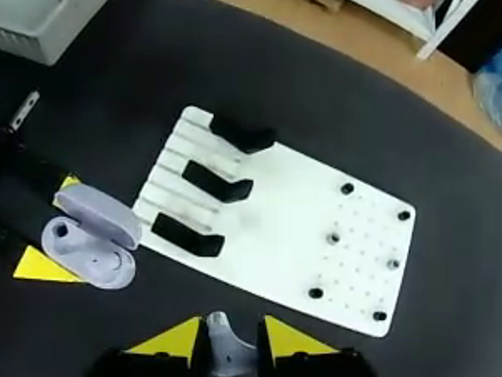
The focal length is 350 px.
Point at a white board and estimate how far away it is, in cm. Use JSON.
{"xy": [322, 251], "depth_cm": 35.7}
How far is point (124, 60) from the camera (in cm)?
39.3
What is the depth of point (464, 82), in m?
1.60
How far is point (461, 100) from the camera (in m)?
1.55
